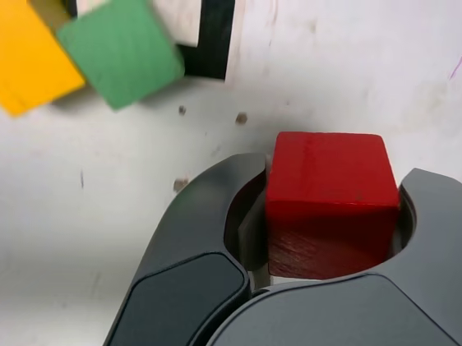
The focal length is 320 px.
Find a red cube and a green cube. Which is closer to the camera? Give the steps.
Red cube: at (328, 201), depth ≈ 9.2 cm
Green cube: at (122, 52), depth ≈ 14.5 cm
Depths: 9.2 < 14.5
Closer to the camera: red cube
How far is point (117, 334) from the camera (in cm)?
6.2
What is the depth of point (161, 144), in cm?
21.0
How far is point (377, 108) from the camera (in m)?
0.229
